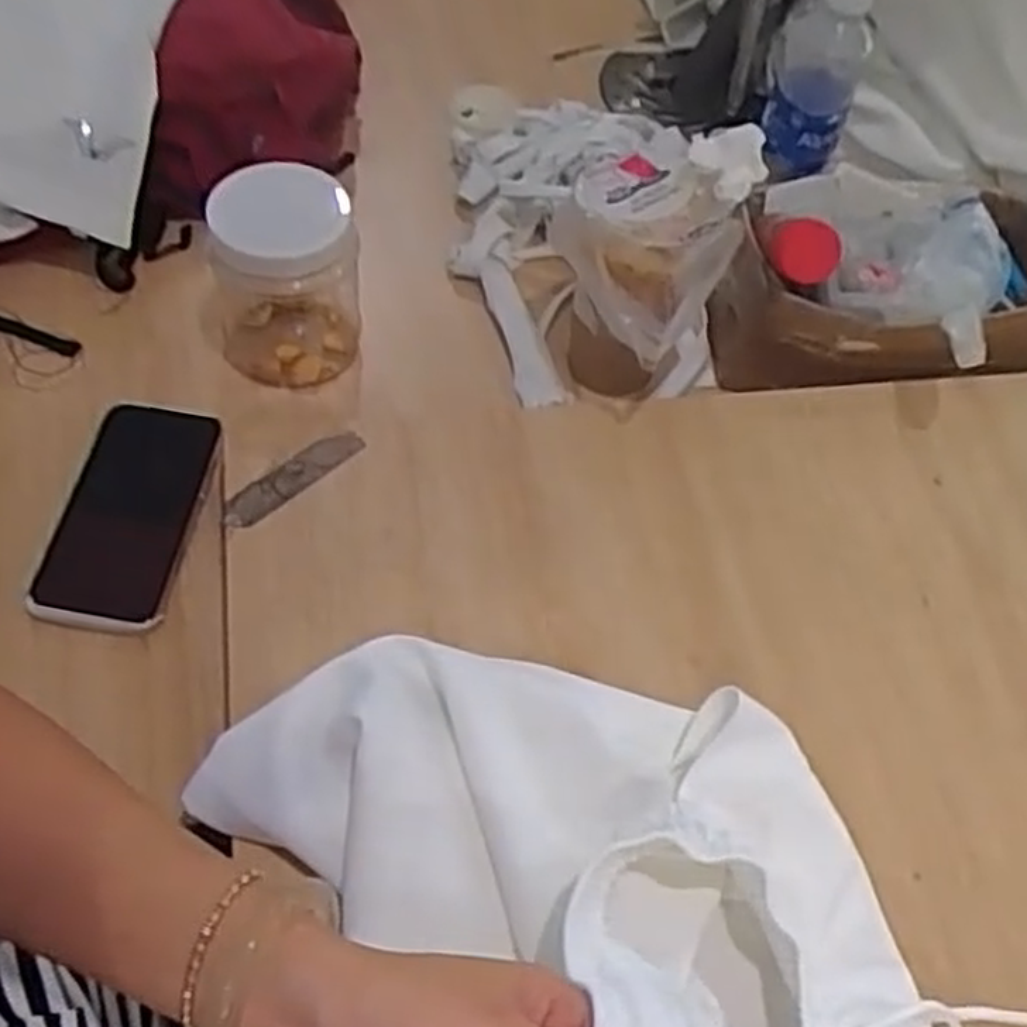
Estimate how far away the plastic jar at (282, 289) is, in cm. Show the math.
Opposite edges: (275, 162), (298, 388)
True size parallel to the image plane ≈ 15.2 cm
Size in the image = sqrt((298 - 275)^2 + (388 - 162)^2) = 227 px
Focal length ≈ 1070 px
Distance = focal length * true size / size in the image = 1070 * 15.2 / 227 = 71.6 cm
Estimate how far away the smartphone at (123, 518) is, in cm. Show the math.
Opposite edges: (160, 407), (84, 627)
True size parallel to the image plane ≈ 14.4 cm
Size in the image = sqrt((160 - 84)^2 + (627 - 407)^2) = 233 px
Distance = focal length * true size / size in the image = 1070 * 14.4 / 233 = 66.1 cm
